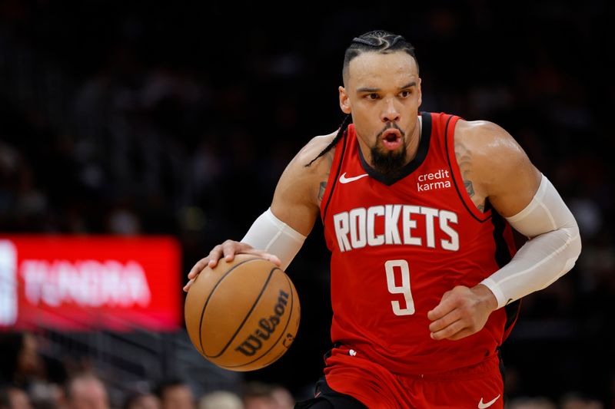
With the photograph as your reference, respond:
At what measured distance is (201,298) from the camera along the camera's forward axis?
8.88 metres

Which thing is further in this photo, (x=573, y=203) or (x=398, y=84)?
(x=573, y=203)

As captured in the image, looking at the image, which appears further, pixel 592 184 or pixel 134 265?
pixel 592 184

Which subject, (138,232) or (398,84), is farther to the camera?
(138,232)

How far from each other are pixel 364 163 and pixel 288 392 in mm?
16407

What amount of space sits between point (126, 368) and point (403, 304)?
523 inches

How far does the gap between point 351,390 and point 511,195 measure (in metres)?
1.16

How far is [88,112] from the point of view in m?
28.6

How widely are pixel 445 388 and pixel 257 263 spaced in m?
1.05

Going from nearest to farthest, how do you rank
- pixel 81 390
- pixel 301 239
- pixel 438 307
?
pixel 438 307 → pixel 301 239 → pixel 81 390

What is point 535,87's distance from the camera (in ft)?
101

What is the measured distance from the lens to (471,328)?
8.35 metres

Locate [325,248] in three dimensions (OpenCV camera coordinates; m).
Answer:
(0.25, 0.60, 26.58)

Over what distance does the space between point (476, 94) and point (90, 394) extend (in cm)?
1537

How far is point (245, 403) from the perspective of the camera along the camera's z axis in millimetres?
20234

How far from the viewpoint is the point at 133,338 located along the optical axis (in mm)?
21516

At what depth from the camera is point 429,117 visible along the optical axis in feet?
31.0

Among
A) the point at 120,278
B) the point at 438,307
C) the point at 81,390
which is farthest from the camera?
the point at 120,278

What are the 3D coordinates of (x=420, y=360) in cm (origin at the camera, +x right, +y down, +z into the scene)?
(52, 72, 898)

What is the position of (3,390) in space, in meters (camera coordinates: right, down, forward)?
(-2.45, 1.50, 15.72)

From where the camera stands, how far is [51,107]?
93.1ft

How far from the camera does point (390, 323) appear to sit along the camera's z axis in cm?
907

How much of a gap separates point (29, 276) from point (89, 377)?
18.3 ft
